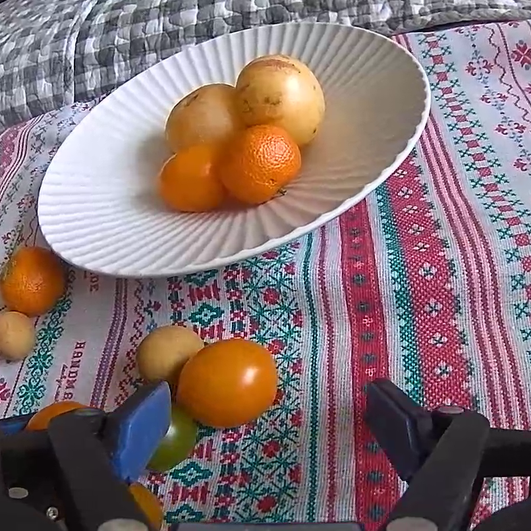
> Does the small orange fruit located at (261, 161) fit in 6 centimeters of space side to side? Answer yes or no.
Yes
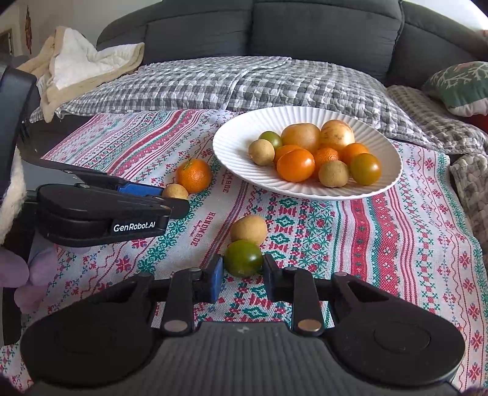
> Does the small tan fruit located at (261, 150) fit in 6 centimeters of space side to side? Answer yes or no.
Yes
